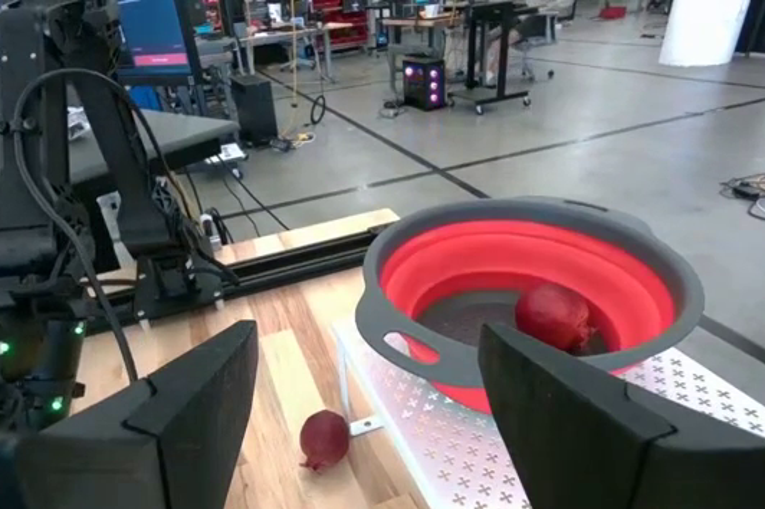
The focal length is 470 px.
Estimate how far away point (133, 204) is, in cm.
57.5
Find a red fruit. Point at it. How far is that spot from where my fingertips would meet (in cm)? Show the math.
Where the fingertips would meet: at (370, 338), depth ~ 10.9 cm
Red fruit: at (327, 432), depth ~ 42.5 cm
Forward = object depth - fingertip depth = 42.5 - 10.9 = 31.6 cm
Right of the fingertips ~ -0.8 cm
Down from the fingertips ~ 14.0 cm
Straight-line distance = sqrt(forward**2 + right**2 + down**2) = sqrt(31.6**2 + (-0.8)**2 + 14.0**2) = 34.6 cm
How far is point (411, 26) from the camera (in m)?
4.833
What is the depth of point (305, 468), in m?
0.440
